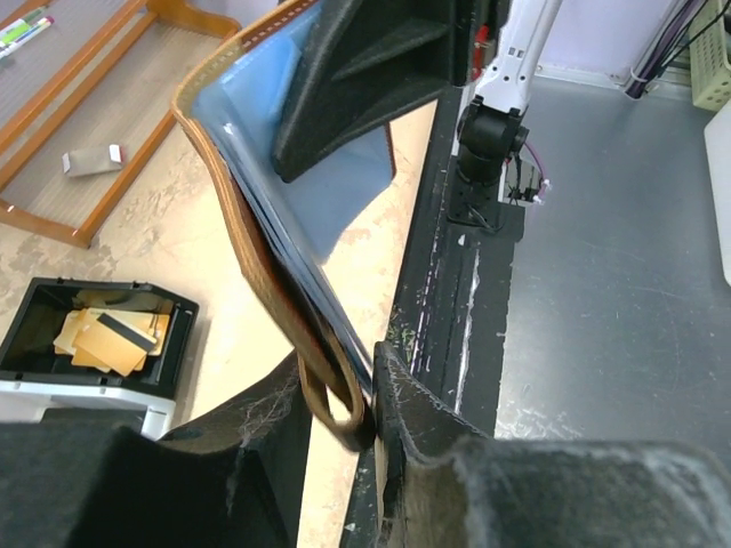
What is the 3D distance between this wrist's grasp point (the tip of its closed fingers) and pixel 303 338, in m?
0.037

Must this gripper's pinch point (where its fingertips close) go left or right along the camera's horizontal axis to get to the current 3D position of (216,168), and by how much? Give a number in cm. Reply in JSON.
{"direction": "left", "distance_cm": 2.9}

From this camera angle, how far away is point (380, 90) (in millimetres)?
166

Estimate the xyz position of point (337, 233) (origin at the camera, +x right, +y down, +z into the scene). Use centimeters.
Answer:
(-1.5, -1.9, 19.5)

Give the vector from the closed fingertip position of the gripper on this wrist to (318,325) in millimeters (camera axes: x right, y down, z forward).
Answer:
(-6, -12, -27)

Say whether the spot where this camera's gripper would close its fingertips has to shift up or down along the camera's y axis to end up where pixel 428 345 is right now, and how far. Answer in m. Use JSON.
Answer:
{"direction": "down", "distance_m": 0.061}

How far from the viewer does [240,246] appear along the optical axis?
10.6cm

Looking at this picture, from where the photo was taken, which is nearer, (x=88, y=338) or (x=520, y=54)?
(x=520, y=54)

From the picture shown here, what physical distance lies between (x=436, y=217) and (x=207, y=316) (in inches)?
13.77

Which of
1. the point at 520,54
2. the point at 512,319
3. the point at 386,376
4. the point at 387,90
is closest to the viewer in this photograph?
the point at 386,376

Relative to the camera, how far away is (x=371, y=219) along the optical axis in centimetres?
65.3

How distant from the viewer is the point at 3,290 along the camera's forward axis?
586 mm

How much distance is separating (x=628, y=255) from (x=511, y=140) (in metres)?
0.246

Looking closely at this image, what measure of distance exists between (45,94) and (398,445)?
67.1cm

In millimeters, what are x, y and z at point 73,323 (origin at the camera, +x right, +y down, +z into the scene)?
(-372, 57, 549)

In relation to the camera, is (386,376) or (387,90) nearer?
(386,376)

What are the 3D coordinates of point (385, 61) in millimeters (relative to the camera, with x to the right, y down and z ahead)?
(5, -79, 160)

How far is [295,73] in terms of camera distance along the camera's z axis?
14.1cm

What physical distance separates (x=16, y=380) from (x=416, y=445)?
54.6 cm

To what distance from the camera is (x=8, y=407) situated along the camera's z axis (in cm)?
46.7

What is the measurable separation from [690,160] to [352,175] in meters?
0.757

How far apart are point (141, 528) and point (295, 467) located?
0.071 metres

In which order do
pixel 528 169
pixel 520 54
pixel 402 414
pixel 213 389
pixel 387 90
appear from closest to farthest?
1. pixel 402 414
2. pixel 387 90
3. pixel 520 54
4. pixel 213 389
5. pixel 528 169

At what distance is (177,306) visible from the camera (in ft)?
1.748

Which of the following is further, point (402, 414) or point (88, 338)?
point (88, 338)

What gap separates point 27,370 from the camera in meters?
0.498

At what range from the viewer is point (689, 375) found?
1.811 ft
